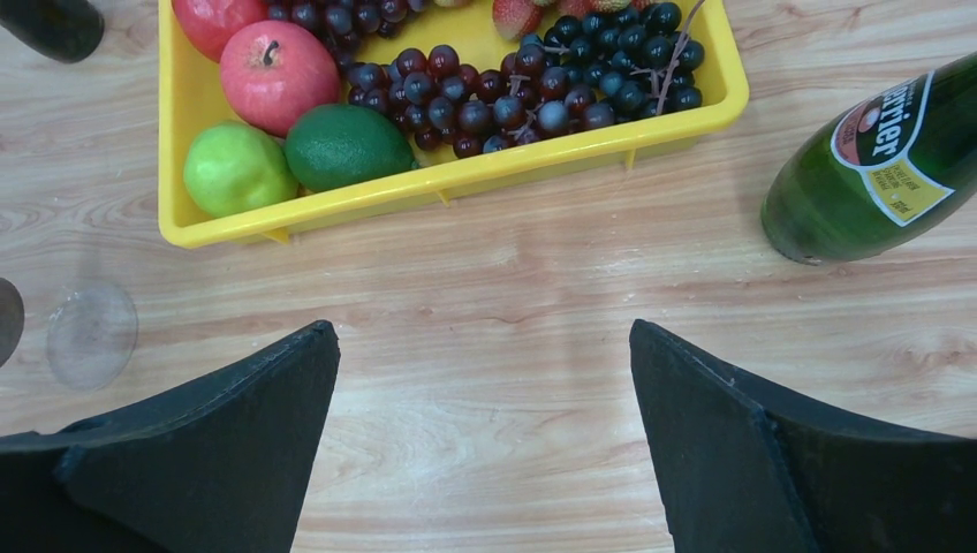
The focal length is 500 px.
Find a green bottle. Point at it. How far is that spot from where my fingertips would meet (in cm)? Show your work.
Where the fingertips would meet: pixel (463, 333), depth ≈ 14.9 cm
Green bottle: pixel (877, 177), depth ≈ 20.0 cm
Forward = object depth - fingertip depth = 20.0 - 14.9 = 5.1 cm
Right of the fingertips ≈ 16.7 cm
Down from the fingertips ≈ -5.7 cm
Total distance = √(forward² + right² + down²) = √(5.1² + 16.7² + (-5.7)²) = 18.4 cm
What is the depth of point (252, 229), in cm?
31.3
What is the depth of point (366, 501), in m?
0.32
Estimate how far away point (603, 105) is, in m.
0.30
